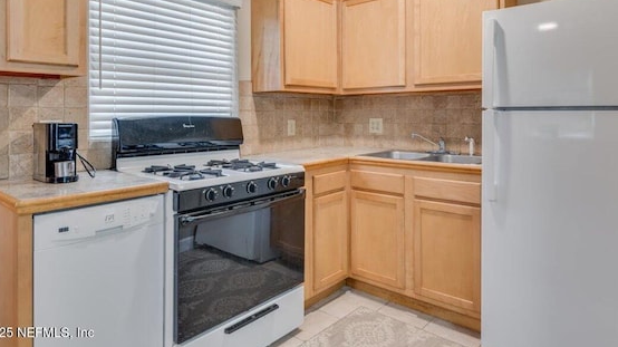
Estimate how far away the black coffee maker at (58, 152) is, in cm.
165.3
